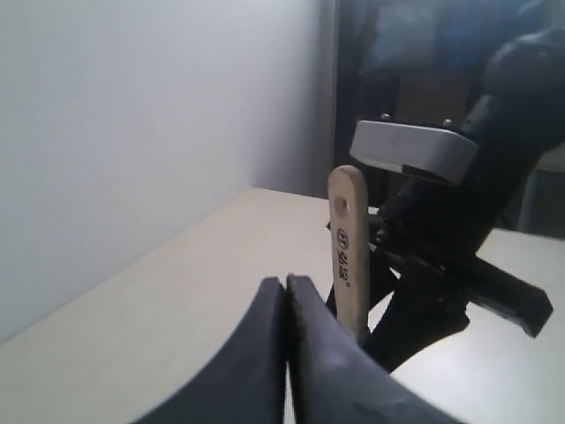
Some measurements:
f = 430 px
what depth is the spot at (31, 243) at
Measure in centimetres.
55.1
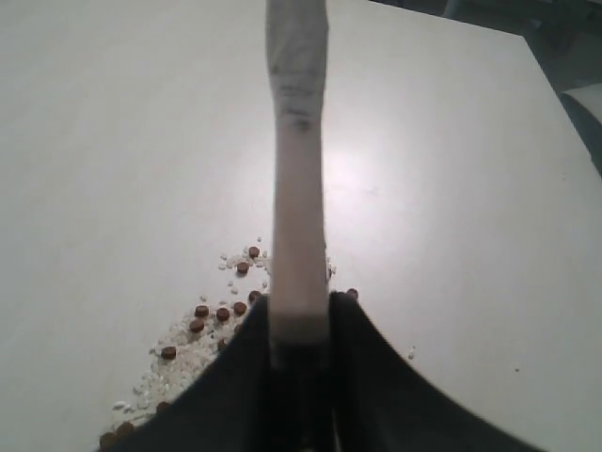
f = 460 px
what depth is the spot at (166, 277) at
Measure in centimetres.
28.2
